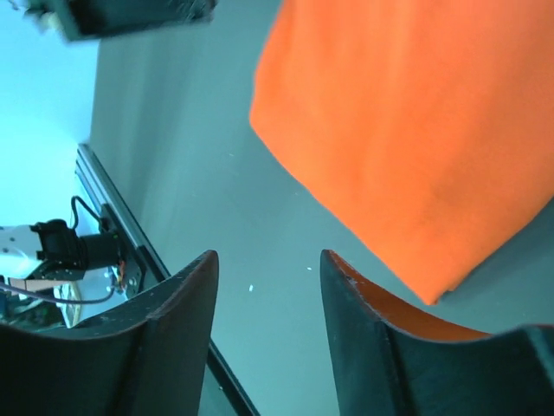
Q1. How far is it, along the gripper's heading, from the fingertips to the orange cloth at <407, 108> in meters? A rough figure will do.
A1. 0.09m

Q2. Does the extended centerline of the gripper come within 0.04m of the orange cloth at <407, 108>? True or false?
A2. false

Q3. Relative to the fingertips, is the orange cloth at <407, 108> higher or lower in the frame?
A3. higher

